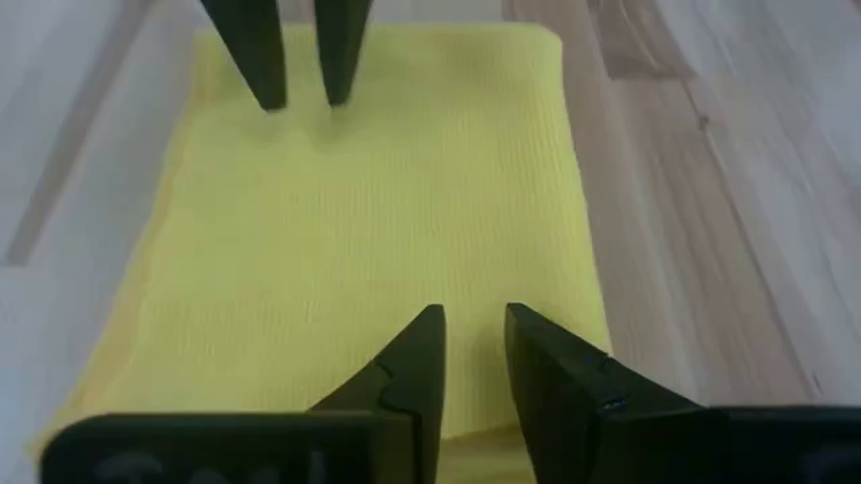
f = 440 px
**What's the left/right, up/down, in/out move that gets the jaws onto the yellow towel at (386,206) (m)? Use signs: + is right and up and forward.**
(-0.024, 0.018, 0.040)

